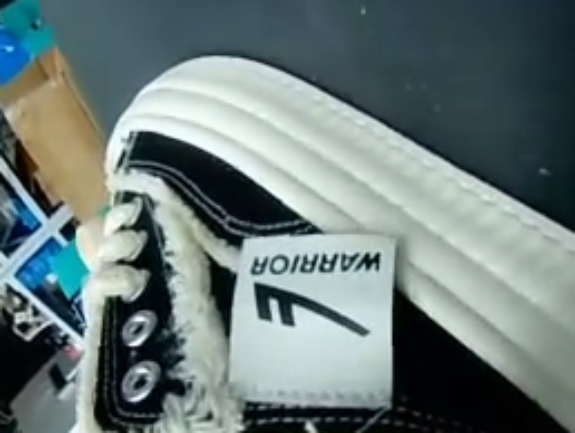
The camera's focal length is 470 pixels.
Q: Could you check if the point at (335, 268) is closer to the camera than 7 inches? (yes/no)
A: yes
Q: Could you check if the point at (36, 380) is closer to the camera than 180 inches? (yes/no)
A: yes
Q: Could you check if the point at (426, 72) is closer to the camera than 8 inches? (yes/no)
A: yes
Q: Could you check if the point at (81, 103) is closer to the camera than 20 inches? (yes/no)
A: no
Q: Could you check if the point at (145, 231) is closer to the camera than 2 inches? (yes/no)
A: no
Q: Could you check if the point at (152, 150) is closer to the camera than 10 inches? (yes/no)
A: yes
